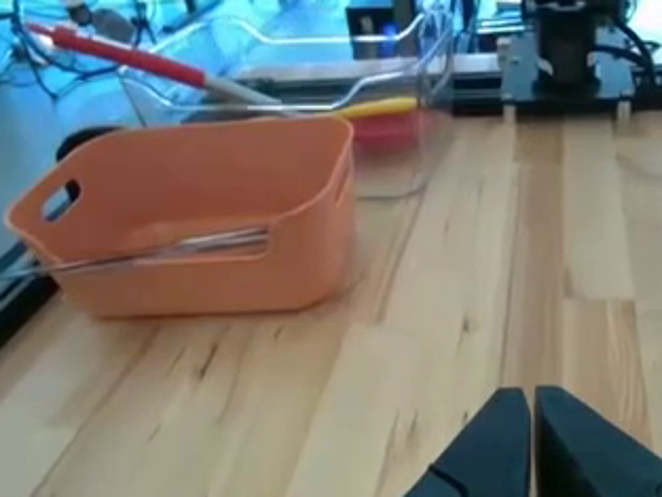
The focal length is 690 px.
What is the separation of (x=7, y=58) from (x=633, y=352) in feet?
14.18

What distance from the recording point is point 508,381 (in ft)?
1.18

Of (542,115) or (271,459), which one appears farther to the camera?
(542,115)

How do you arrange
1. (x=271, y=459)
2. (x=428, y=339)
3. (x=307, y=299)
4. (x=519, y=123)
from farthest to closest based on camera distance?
(x=519, y=123) → (x=307, y=299) → (x=428, y=339) → (x=271, y=459)

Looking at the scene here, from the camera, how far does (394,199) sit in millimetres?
557

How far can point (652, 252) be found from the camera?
0.43 m

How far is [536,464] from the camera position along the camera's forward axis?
0.09 m

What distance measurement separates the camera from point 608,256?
0.44 meters

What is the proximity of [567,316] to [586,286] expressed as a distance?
33 millimetres

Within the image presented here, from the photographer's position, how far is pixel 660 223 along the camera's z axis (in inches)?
17.95

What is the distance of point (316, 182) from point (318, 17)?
11.169ft

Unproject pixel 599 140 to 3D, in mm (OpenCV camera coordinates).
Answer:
(236, -97, 580)

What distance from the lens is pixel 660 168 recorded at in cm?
52.2

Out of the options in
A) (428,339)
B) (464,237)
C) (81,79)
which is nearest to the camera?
(428,339)

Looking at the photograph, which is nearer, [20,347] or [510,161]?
[20,347]

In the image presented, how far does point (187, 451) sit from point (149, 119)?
12.48 inches

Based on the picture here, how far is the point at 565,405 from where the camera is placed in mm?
91

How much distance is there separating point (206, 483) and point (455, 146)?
0.38 meters

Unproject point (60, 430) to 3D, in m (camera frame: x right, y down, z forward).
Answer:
(-0.145, 0.101, 0.405)

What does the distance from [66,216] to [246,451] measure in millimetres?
239

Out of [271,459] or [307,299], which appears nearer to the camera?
[271,459]

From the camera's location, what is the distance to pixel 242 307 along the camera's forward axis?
0.45 metres

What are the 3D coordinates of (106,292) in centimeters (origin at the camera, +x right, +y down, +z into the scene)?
(-13.7, 2.9, 46.6)
